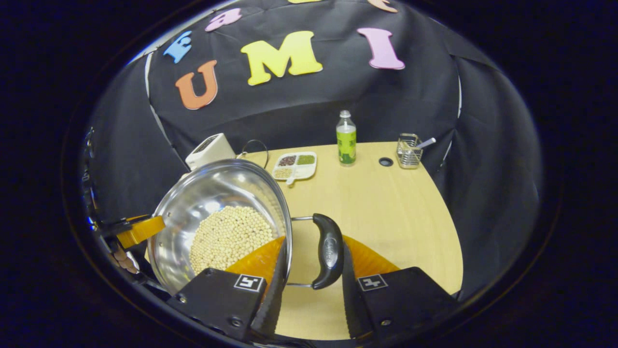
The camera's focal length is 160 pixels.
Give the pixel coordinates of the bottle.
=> column 345, row 145
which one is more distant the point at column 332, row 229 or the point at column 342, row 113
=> The point at column 342, row 113 sits farther back.
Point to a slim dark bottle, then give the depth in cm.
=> I'd need a view that shows the slim dark bottle, and this one doesn't.
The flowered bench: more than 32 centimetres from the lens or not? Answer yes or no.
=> I can't find the flowered bench in this picture.
